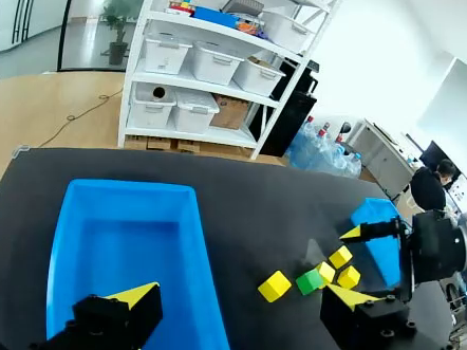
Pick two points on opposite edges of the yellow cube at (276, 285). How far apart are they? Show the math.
Actual size ~ 4.1 cm
Endpoints: (264, 296), (286, 277)
Size in pixels = sqrt((286 - 264)**2 + (296 - 277)**2) = 29 px
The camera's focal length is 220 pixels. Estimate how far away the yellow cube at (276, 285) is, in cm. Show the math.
Depth = focal length * actual size / size in pixels = 220 * 4.1 / 29 = 31.1 cm
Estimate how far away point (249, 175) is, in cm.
48.4
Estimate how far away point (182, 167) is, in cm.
41.3
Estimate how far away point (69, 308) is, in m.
0.171
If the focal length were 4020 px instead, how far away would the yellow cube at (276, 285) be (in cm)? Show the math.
Depth = focal length * actual size / size in pixels = 4020 * 4.1 / 29 = 568.3 cm
